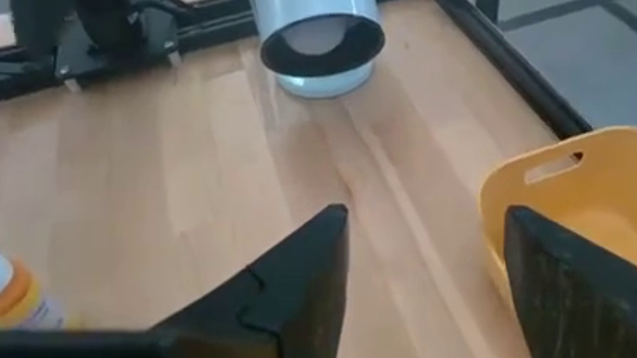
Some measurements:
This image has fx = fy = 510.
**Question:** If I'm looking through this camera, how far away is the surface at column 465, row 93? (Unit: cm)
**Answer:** ~48.0 cm.

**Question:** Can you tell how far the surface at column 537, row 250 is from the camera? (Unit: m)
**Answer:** ~0.085 m.

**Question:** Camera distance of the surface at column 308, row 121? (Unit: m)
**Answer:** ~0.486 m.

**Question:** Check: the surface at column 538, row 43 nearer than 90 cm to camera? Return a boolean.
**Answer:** False

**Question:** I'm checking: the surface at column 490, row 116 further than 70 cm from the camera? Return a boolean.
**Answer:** False

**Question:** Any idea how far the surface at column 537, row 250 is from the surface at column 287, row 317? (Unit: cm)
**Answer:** ~4.6 cm.

